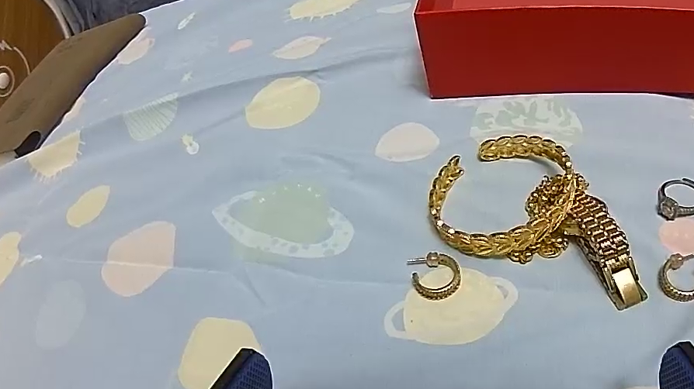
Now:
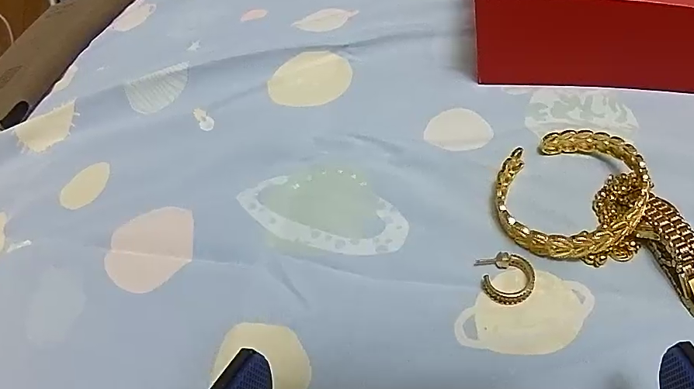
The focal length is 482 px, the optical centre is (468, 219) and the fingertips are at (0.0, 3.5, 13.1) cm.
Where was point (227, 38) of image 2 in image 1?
[215, 68]
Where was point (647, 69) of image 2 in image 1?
[602, 73]
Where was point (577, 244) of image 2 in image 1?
[498, 242]
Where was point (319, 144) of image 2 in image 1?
[285, 163]
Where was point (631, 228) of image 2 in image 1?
[555, 226]
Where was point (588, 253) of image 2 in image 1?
[511, 251]
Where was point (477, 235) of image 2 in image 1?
[413, 238]
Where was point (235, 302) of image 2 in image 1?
[205, 303]
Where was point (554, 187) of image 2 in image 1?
[493, 190]
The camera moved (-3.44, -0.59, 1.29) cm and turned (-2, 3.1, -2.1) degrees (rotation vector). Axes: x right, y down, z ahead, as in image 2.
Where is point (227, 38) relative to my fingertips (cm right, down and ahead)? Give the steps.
In image 1: (215, 68)
Lens distortion: too large to triangulate
Estimated depth ≈ 26.7 cm
Right of the camera ≈ -15.6 cm
Down from the camera ≈ -11.7 cm
From the fingertips = (right, down, depth) − fingertips = (-15.6, -11.7, 26.7) − (0.0, 3.5, 13.1) = (-15.6, -15.2, 13.6) cm
Would closing now pinch that exact spot? no
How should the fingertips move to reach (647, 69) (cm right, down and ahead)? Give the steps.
In image 1: (602, 73)
Lens distortion: too large to triangulate
Estimated depth ≈ 21.0 cm
Right of the camera ≈ 8.5 cm
Down from the camera ≈ -7.2 cm
From the fingertips = (right, down, depth) − fingertips = (8.5, -7.2, 21.0) − (0.0, 3.5, 13.1) = (8.5, -10.7, 7.9) cm
Would closing now pinch that exact spot? no
